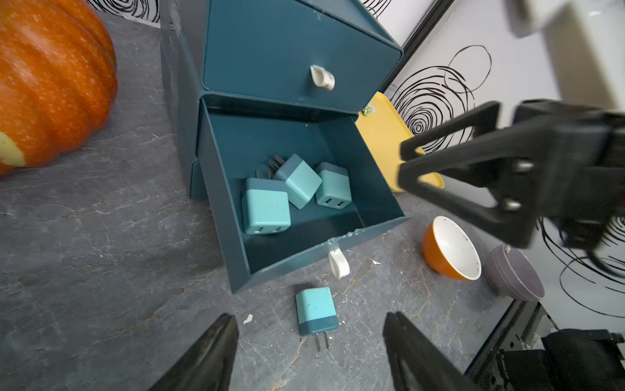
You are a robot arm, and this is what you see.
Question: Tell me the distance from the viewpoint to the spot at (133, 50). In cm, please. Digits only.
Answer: 36.0

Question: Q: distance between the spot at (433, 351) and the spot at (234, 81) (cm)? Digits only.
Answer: 19.0

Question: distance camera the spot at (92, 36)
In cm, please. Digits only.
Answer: 20.3

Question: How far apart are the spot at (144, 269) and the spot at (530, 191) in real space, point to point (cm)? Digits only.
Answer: 31.0

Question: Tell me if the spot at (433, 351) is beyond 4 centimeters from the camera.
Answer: yes

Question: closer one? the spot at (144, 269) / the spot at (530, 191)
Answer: spot at (530, 191)

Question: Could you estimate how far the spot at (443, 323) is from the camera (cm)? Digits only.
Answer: 36.9

